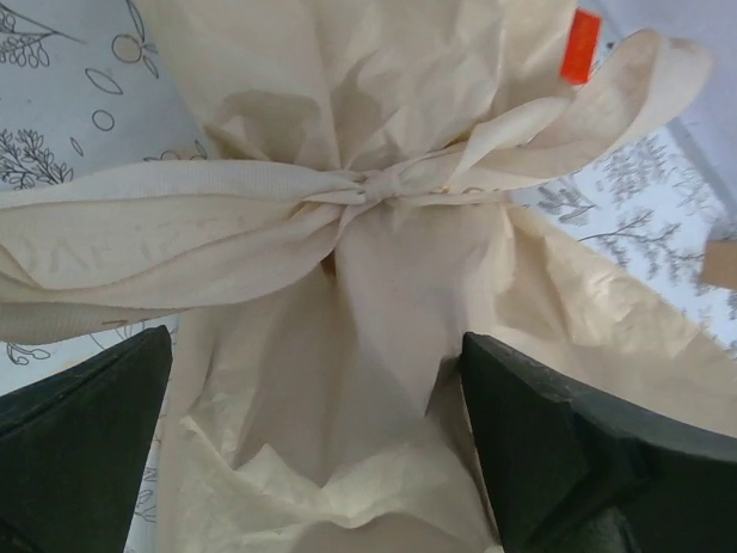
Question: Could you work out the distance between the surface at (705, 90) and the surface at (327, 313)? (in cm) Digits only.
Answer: 23.4

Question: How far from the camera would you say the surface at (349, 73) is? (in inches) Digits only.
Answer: 5.5

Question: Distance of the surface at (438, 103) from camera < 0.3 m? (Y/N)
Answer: Y

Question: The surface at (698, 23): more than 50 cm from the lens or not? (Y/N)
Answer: N

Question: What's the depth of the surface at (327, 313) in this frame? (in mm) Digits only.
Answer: 145

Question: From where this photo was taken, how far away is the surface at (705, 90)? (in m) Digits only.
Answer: 0.264

